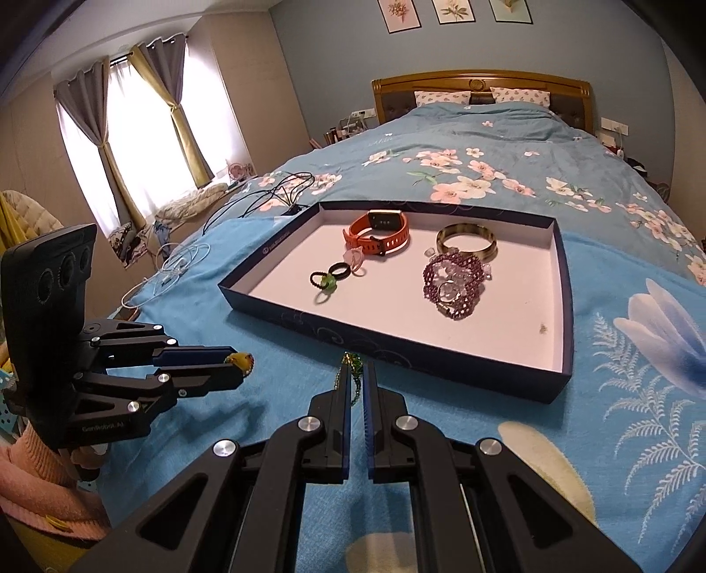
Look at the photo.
Between the spot at pixel (x=585, y=325) and the spot at pixel (x=337, y=121), the one that comes first in depth is the spot at pixel (x=585, y=325).
Of the spot at pixel (x=493, y=106) and the spot at pixel (x=249, y=397), nearest the camera position is the spot at pixel (x=249, y=397).
Seen from the camera, the spot at pixel (x=245, y=356) lies at a depth of 0.17 m.
The spot at pixel (x=249, y=397) and the dark blue tray seen at (x=388, y=348) sit about 0.11 m from each other.
Measured in 3D, the distance from the spot at pixel (x=245, y=356) to the spot at pixel (x=322, y=273) is 0.12 m.
Between the spot at pixel (x=337, y=121) and the spot at pixel (x=493, y=106), the distance is 1.59 m.
By my estimate, the dark blue tray seen at (x=388, y=348) is 0.16 m from the camera.
Comparing the spot at pixel (x=322, y=273) with the spot at pixel (x=334, y=391), the object at greater depth is the spot at pixel (x=322, y=273).
